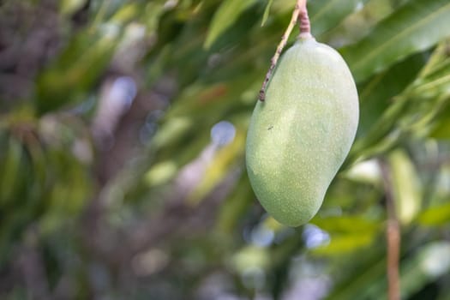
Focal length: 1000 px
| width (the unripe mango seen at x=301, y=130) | 68mm |
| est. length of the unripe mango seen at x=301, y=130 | 120mm |
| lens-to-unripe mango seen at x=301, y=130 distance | 652mm |
